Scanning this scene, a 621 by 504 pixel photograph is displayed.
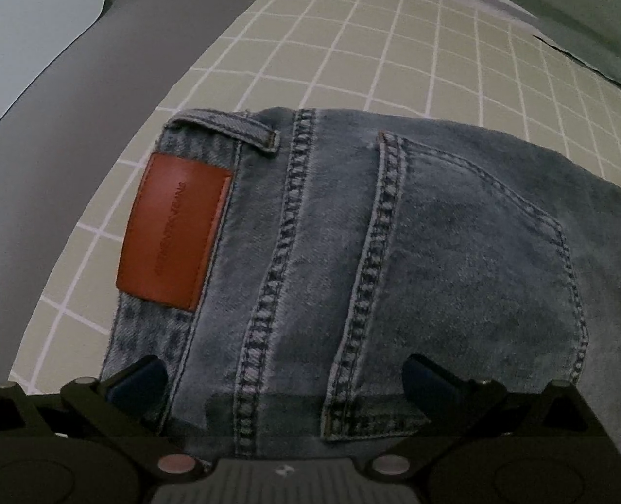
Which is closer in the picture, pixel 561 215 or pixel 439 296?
pixel 439 296

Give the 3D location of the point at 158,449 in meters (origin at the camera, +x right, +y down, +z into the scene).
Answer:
(-0.030, 0.039, 0.059)

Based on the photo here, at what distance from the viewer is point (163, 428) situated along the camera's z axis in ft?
0.391

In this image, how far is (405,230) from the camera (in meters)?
0.140

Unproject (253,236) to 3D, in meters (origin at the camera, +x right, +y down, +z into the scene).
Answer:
(-0.023, -0.006, 0.145)

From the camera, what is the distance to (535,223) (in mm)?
164

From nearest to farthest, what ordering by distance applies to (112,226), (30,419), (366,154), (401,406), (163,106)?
1. (30,419)
2. (401,406)
3. (366,154)
4. (112,226)
5. (163,106)

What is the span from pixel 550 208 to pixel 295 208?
14.8cm

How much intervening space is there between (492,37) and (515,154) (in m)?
0.205

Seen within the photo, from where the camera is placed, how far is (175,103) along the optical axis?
0.227 meters

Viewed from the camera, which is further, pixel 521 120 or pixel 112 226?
pixel 521 120

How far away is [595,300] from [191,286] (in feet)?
0.699

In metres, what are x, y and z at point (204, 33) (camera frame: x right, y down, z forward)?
(-0.091, -0.198, 0.269)

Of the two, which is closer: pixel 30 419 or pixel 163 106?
pixel 30 419

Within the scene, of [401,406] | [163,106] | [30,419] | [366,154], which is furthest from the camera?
[163,106]

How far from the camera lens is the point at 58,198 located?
19.4cm

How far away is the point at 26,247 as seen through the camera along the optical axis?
0.588ft

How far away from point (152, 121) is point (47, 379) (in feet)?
0.586

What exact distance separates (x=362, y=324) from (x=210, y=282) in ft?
0.206

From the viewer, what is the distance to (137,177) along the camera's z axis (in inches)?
7.87

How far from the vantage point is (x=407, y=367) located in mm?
123

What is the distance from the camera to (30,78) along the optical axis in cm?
25.1

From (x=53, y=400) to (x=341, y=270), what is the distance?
0.350 feet
